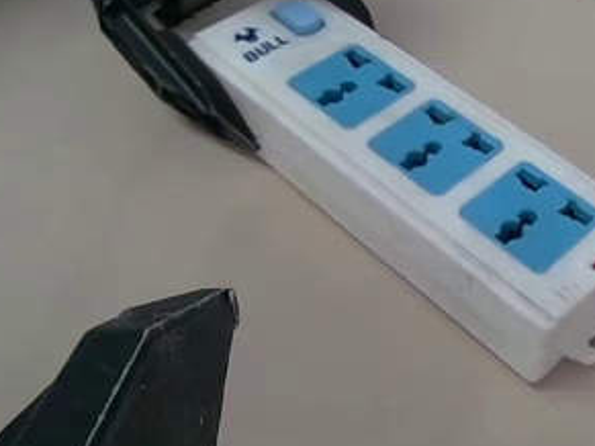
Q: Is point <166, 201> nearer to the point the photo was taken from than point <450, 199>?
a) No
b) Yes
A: a
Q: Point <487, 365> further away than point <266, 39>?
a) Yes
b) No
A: b
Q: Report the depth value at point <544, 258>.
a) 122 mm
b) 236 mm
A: b
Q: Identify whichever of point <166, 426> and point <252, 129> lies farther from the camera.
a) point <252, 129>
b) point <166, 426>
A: a
